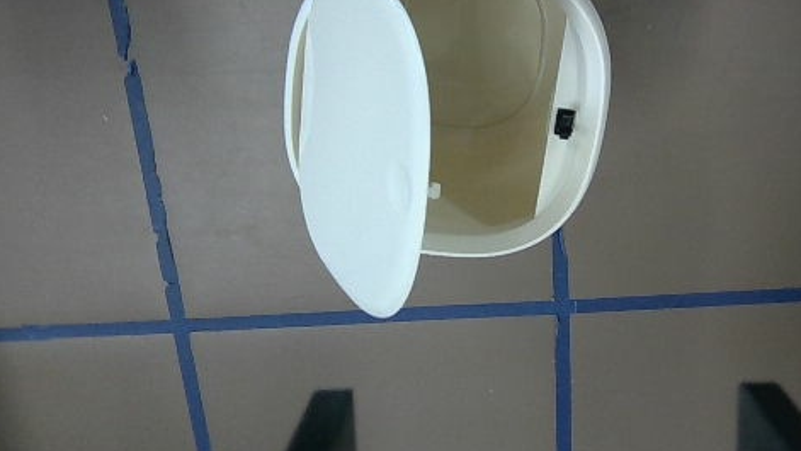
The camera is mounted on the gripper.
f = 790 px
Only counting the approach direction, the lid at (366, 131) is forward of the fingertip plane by 10.7 cm.
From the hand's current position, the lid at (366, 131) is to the left.
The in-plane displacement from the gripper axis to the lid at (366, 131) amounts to 5.2 cm to the left and 4.9 cm up.
